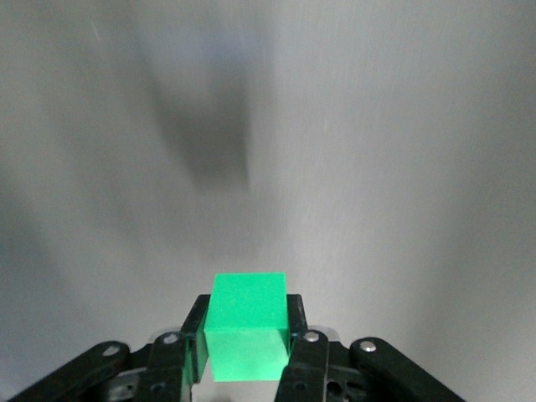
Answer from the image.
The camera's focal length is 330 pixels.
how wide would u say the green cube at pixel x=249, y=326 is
3.3 centimeters, roughly.

